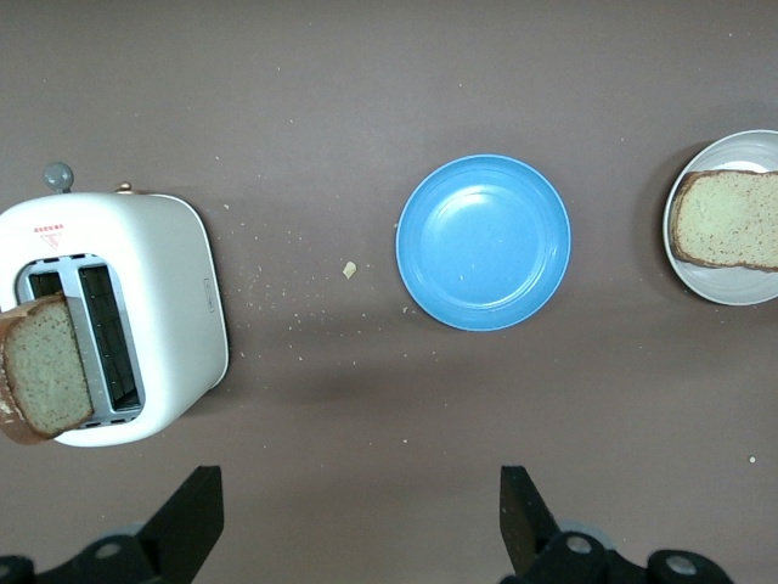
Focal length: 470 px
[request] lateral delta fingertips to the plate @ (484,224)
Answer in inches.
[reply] About 4.5 inches right.
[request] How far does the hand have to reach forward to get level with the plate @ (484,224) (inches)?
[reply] About 15.2 inches along the axis.
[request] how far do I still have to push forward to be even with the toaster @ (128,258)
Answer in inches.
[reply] Still 9.1 inches.
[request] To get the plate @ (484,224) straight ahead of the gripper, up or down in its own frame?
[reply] It's up in the gripper's frame.
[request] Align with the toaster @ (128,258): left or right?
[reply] I'm going with left.
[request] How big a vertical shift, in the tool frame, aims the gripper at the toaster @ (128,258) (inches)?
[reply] Moving 2.9 inches up aligns it.
